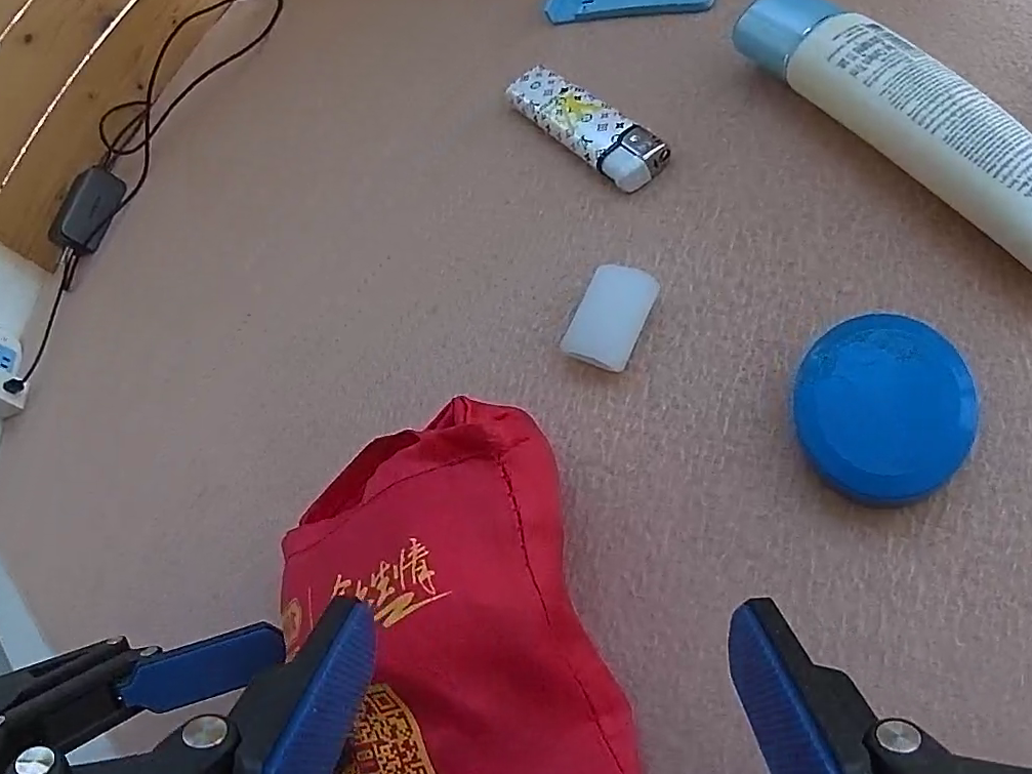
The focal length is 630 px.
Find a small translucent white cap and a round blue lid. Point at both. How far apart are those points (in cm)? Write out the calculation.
Small translucent white cap: at (610, 318), depth ≈ 18.0 cm
Round blue lid: at (883, 408), depth ≈ 14.0 cm
Offset across the image ≈ 7.0 cm
Depth offset = 18.0 − 14.0 = 4.0 cm
Total distance = √(offset across the image² + depth offset²) = √(7.0² + 4.0²) = 8.1 cm
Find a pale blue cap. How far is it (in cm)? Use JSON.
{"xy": [782, 32], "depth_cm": 16.8}
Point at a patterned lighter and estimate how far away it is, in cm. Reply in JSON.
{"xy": [584, 128], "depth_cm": 20.7}
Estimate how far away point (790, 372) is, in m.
0.17
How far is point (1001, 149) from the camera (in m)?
0.13
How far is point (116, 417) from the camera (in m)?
0.30
